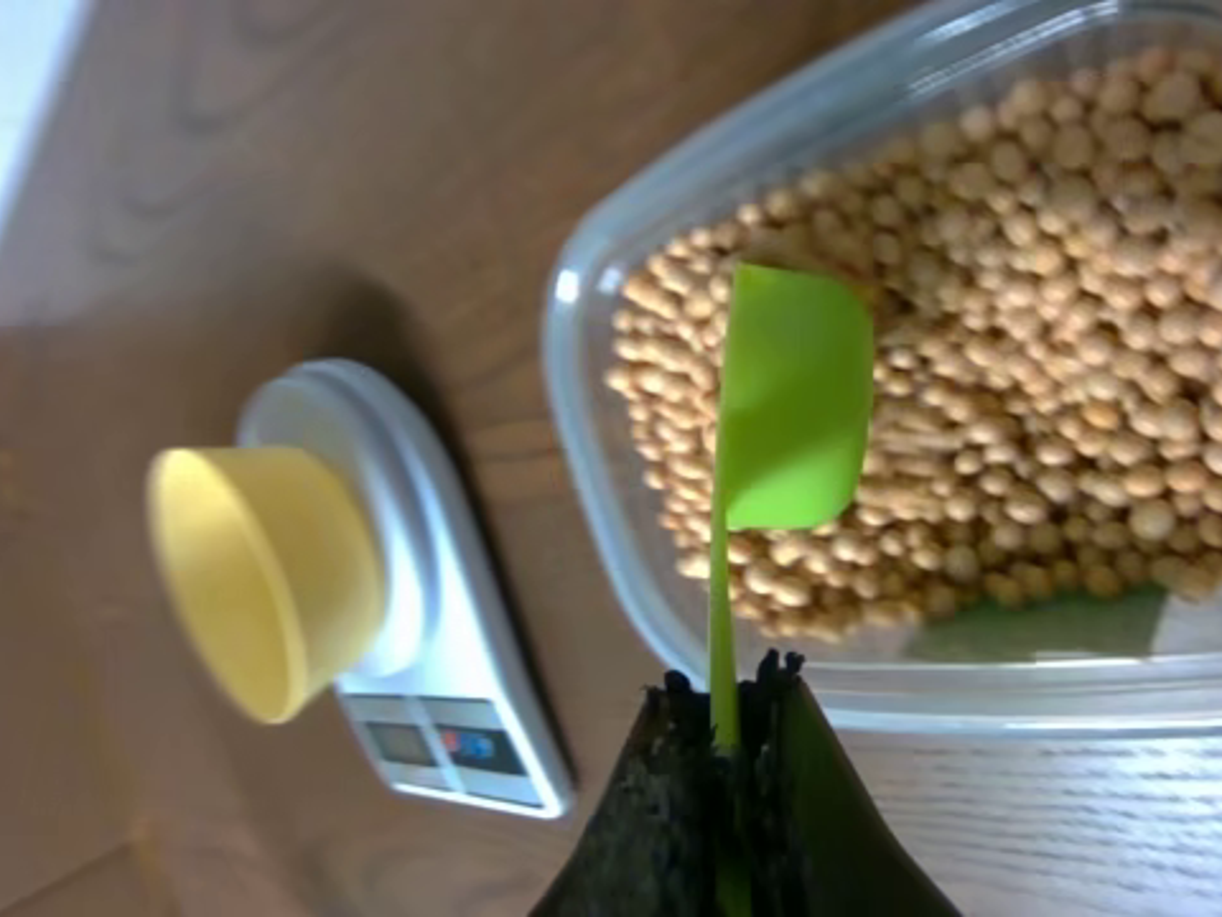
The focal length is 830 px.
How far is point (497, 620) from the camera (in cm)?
34.5
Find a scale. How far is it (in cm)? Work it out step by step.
Location: (441, 704)
Edges: (311, 363), (482, 805)
Apparent size = √((482 - 311)² + (805 - 363)²) = 474 px
True size ≈ 21.7 cm
Depth = focal length × true size / apparent size = 830 × 21.7 / 474 = 38.0 cm
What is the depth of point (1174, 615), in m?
0.14
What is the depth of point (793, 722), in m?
0.08
